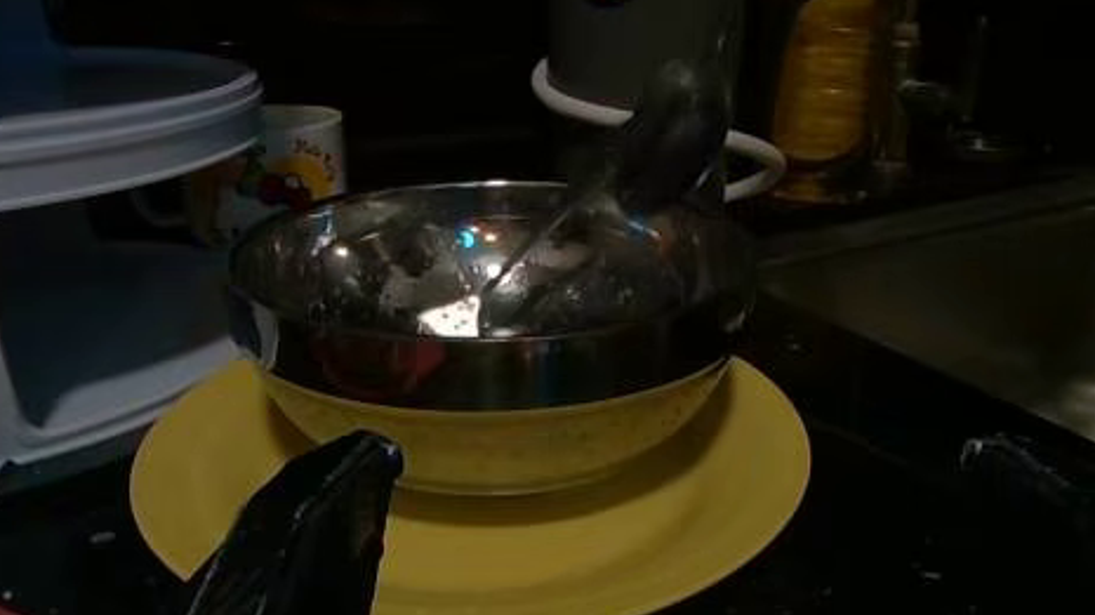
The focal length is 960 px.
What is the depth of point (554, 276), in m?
0.339
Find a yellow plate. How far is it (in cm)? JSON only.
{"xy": [476, 571], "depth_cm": 27.3}
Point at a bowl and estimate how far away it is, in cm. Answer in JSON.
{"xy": [528, 389], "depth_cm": 24.7}
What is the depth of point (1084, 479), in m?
0.089
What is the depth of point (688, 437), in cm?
32.6
